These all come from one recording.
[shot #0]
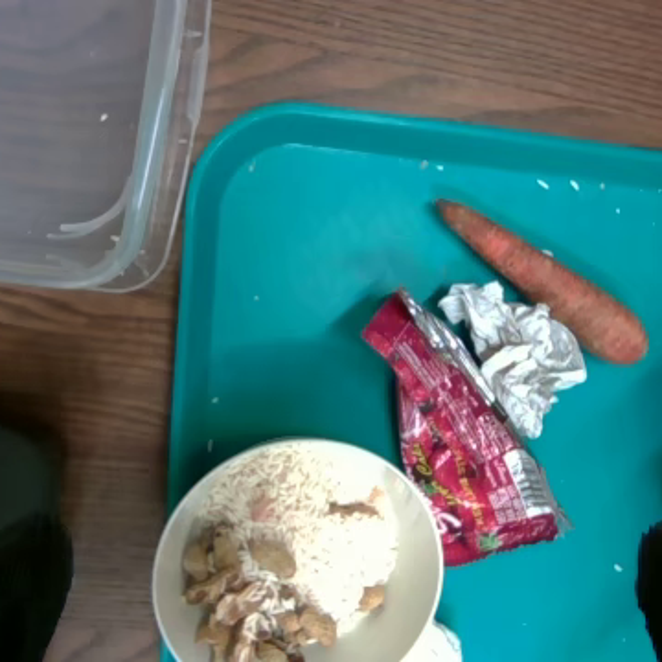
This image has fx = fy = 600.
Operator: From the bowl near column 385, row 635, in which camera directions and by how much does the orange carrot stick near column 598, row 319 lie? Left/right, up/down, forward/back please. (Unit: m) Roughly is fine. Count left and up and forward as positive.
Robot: [-0.10, 0.14, 0.01]
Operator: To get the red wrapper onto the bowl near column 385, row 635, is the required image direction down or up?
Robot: down
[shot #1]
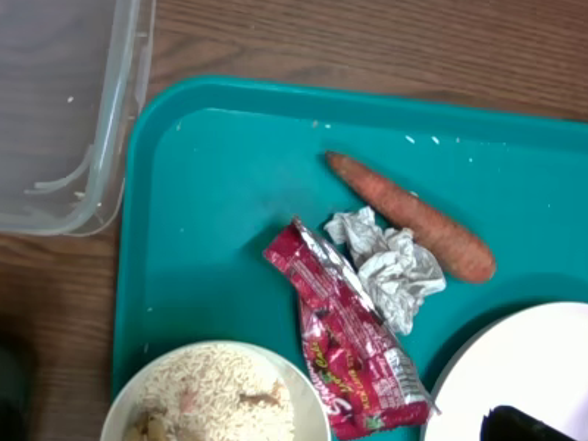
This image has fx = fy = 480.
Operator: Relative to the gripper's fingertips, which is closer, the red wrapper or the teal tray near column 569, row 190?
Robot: red wrapper
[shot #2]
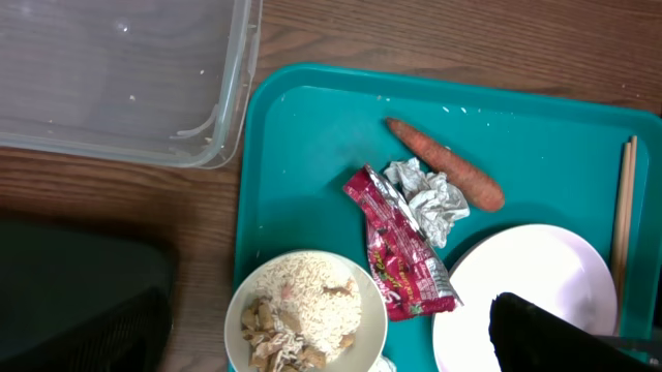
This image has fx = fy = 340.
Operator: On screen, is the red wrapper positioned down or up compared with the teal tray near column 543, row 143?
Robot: down
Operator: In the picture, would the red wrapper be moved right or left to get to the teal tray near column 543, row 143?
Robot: right
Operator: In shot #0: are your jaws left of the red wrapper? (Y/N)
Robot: Y
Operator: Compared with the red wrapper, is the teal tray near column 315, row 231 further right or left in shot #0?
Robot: left
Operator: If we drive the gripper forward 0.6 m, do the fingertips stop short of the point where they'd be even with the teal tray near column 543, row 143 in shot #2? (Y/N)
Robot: N
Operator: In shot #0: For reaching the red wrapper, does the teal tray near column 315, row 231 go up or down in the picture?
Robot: down
